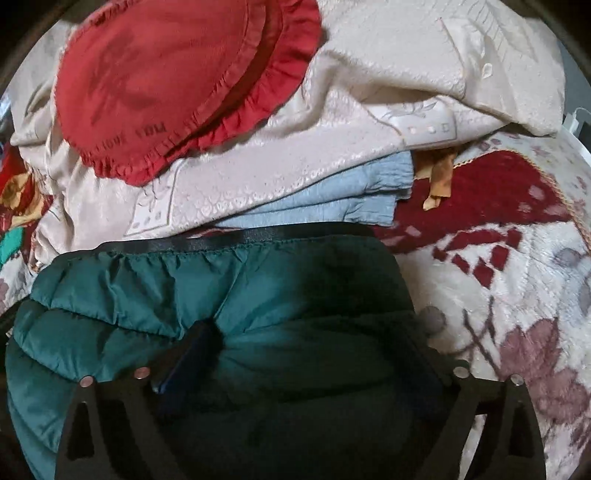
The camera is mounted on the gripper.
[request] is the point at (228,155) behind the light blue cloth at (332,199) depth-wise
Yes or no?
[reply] Yes
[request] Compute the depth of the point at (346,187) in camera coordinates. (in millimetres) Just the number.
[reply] 195
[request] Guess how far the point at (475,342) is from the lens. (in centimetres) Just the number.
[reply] 13
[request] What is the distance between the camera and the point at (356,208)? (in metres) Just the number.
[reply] 0.21
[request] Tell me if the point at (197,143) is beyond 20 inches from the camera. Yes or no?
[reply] No
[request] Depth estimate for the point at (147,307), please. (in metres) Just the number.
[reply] 0.12
